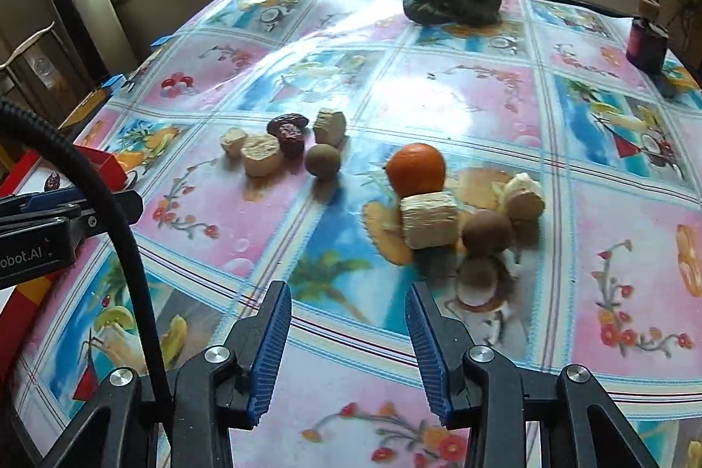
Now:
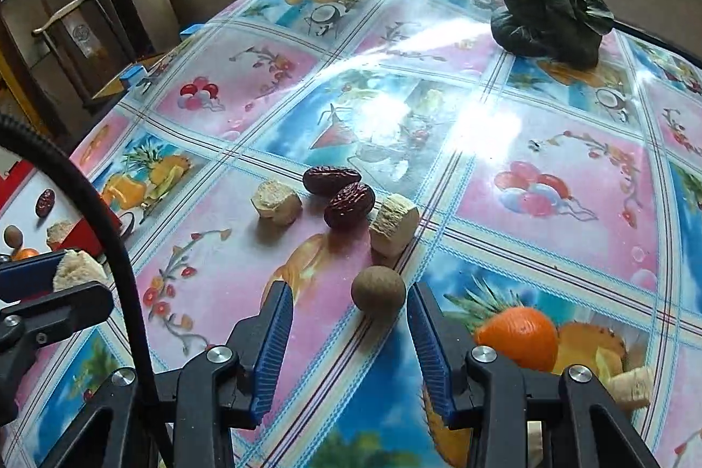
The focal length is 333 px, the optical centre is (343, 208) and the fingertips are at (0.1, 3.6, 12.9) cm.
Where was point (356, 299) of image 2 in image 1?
[308, 166]
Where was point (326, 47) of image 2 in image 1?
[274, 39]
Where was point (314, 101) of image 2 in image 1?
[268, 76]
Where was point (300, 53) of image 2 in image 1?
[255, 46]
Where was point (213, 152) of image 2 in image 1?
[196, 119]
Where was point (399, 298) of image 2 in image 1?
[336, 161]
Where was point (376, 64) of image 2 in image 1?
[313, 46]
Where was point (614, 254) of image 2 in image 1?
[499, 128]
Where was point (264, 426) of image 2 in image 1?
[253, 264]
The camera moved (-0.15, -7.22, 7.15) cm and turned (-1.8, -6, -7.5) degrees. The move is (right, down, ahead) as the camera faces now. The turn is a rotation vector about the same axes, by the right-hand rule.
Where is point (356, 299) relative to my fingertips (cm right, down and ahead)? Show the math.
Same point in image 1: (308, 166)
Lens distortion: small
With the camera's turn undone = (308, 166) rotated by (1.8, 6, 7.5) degrees = (349, 154)
Parallax in y = 154 - 299 = -145 px
Pixels from centre = 154 - 208 = -54 px
Depth = (focal length * move down - pixels from centre * move ahead) / parallax = (333 * (-7.22) - (-54) * 7.15) / (-145) = (-2404.26 - (-386.1)) / (-145) = -2018.16 / (-145) = 13.9 cm
Right of the camera = (x - centre x) * depth / focal length = (356 - 343) * 13.9 / 333 = 0.5 cm
Down from the camera = (y - centre y) * depth / focal length = (299 - 208) * 13.9 / 333 = 3.8 cm
From the fingertips = (right, down, depth) - fingertips = (0.5, 3.8, 13.9) - (0.1, 3.6, 12.9) = (0.4, 0.2, 1.0) cm
Would the fingertips close on that exact spot? maybe
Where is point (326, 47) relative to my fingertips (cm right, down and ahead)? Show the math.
Same point in image 1: (274, 39)
Lens distortion: too large to triangulate
Estimated depth ≈ 30.2 cm
Right of the camera ≈ -1.7 cm
Down from the camera ≈ -16.0 cm
From the fingertips = (right, down, depth) - fingertips = (-1.7, -16.0, 30.2) - (0.1, 3.6, 12.9) = (-1.8, -19.6, 17.3) cm
Would the fingertips close on that exact spot? no
